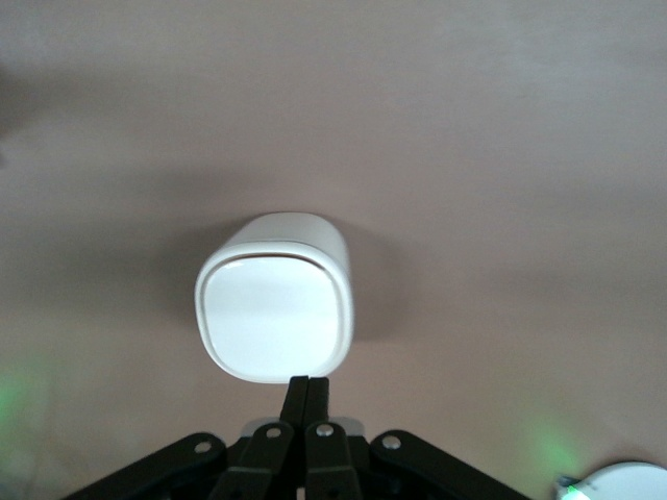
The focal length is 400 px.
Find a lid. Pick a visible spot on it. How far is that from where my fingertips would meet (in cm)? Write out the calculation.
Where the fingertips would meet: pixel (313, 388), depth ≈ 15.5 cm
Lid: pixel (272, 325), depth ≈ 33.6 cm
Ahead = object depth - fingertip depth = 33.6 - 15.5 = 18.1 cm
Right of the fingertips ≈ -4.5 cm
Down from the fingertips ≈ 0.9 cm
Total distance = √(ahead² + right² + down²) = √(18.1² + (-4.5)² + 0.9²) = 18.7 cm
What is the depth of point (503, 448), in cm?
54.7
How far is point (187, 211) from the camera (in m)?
0.443
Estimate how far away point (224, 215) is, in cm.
44.3
